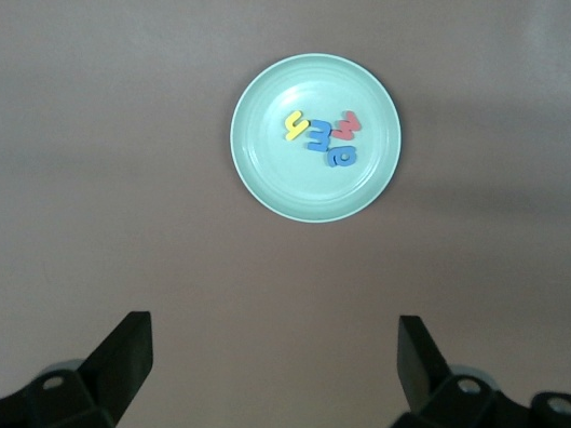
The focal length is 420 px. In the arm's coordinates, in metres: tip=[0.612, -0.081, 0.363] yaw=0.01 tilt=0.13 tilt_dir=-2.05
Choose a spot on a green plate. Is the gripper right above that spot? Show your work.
Green plate: at (299, 185)
Going straight down, the gripper lands at: (312, 167)
Offset right in the image ≈ -0.017 m
Offset up in the image ≈ -0.023 m
Image right, in the arm's axes = (cos(yaw), sin(yaw)) = (cos(0.01), sin(0.01)) = (1.000, 0.010)
Image up, in the arm's axes = (-sin(yaw), cos(yaw)) = (-0.010, 1.000)
Move = offset right · image right + offset up · image up = -0.017 · (1.000, 0.010) + (-0.023) · (-0.010, 1.000) = (-0.017, -0.023) m
Target = tip + move = (0.612, -0.081) + (-0.017, -0.023) = (0.595, -0.104) m
Length of the move = √((-0.017)² + (-0.023)²) = 0.029 m
Lined up (within 0.02 m)? 0.029 ≥ 0.02, so no
